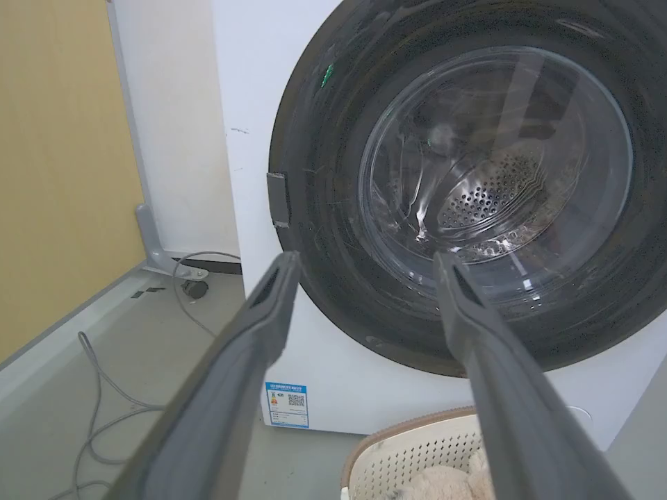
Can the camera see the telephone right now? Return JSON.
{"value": false}
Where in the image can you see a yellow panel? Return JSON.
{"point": [15, 173]}
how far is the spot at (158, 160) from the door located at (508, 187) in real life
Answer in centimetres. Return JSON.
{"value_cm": 96.0}
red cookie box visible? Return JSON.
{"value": false}
